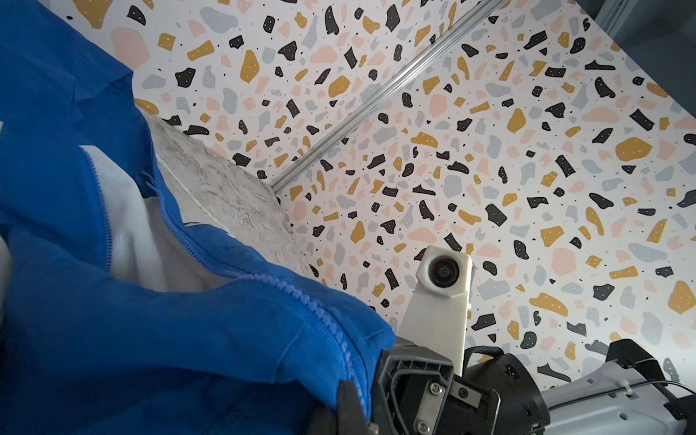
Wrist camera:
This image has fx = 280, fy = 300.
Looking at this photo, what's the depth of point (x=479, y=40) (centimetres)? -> 83.6 cm.
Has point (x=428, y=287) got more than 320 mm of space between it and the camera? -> Nope.
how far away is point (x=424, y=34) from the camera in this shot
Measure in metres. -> 0.801 m.
